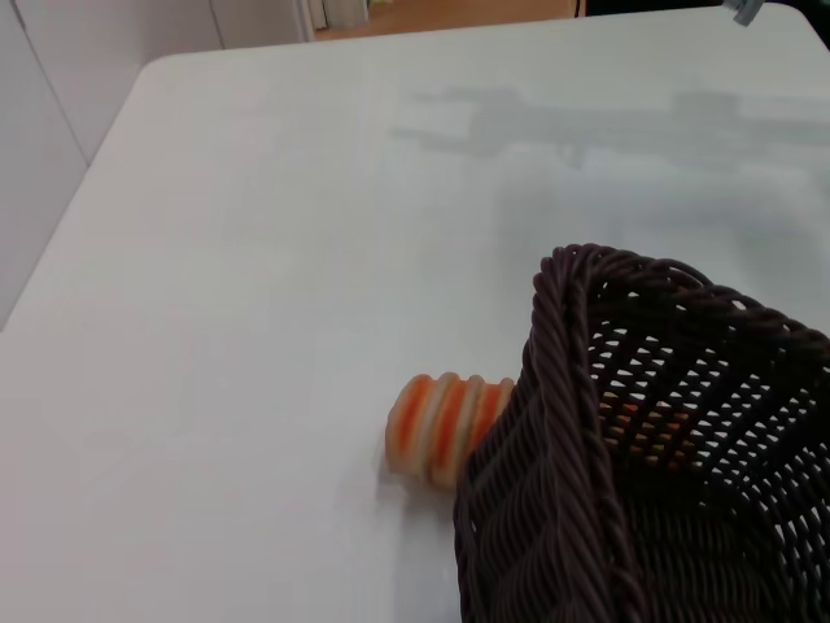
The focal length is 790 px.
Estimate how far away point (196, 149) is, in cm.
62.2
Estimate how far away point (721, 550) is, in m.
0.344
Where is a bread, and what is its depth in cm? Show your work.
Position in the image: (448, 426)
Edges: (406, 475), (465, 379)
Apparent span = √((465 - 406)² + (475 - 379)²) = 113 px
Real span ≈ 5.3 cm
Distance from the camera = focal length · real span / apparent span = 790 · 5.3 / 113 = 37.1 cm
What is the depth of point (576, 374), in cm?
24.7
